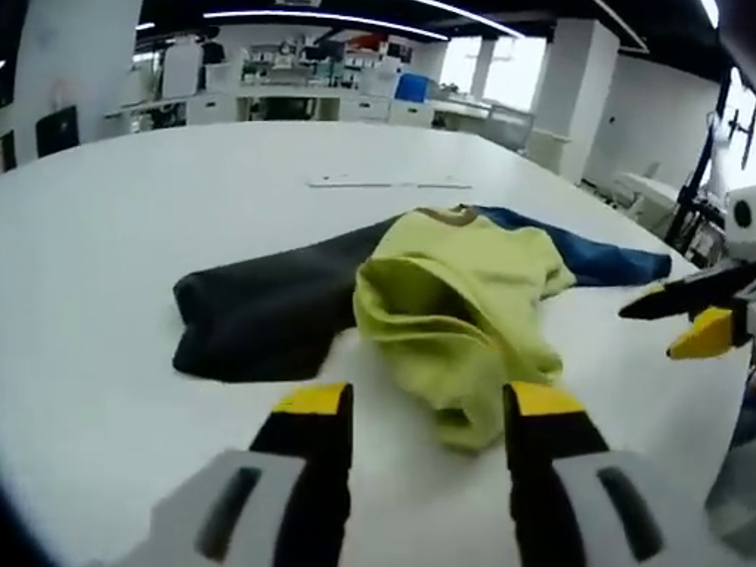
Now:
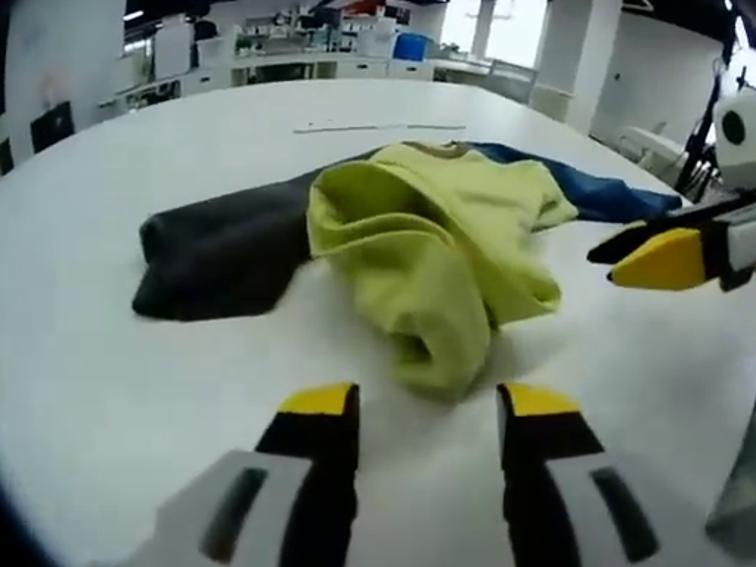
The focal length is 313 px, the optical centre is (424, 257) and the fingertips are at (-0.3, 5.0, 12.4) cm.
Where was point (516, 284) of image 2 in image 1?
[527, 362]
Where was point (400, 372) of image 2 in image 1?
[438, 434]
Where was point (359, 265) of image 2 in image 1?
[403, 348]
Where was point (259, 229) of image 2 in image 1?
[299, 298]
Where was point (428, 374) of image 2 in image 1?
[463, 437]
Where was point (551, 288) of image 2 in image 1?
[555, 362]
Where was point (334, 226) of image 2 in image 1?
[383, 317]
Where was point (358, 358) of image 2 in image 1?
[398, 420]
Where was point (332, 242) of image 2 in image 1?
[381, 330]
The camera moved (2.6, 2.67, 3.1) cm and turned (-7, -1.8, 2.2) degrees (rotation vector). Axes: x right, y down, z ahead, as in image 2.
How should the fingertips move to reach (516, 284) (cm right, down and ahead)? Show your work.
Match in image 1: (527, 362)
Lens distortion: too large to triangulate
Depth by eye ≈ 14.4 cm
Right of the camera = (x - centre x) · depth / focal length = (516 - 424) · 14.4 / 313 = 4.2 cm
Down from the camera = (y - centre y) · depth / focal length = (284 - 257) · 14.4 / 313 = 1.2 cm
Offset = (right, down, depth) - fingertips = (4.2, 1.2, 14.4) - (-0.3, 5.0, 12.4) = (4.5, -3.8, 2.0) cm
Between the fingers? no
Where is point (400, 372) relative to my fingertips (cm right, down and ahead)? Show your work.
Match in image 1: (438, 434)
Lens distortion: noticeable, but triangulation still works here
Without the rotation = (438, 434) rotated by (7, 1.8, -2.2) degrees = (452, 386)
Disparity in x = 452 - 400 = 52 px
Pixels from centre = 452 - 424 = 28 px
Depth = (focal length · move right - pixels from centre · move ahead) / disparity = (313 · 2.6 - 28 · 3.1) / 52 = (813.8 - 86.8) / 52 = 727 / 52 = 14.0 cm
Right of the camera ≈ -1.1 cm
Down from the camera ≈ 5.4 cm
Offset = (right, down, depth) - fingertips = (-1.1, 5.4, 14.0) - (-0.3, 5.0, 12.4) = (-0.8, 0.4, 1.6) cm
Between the fingers? no
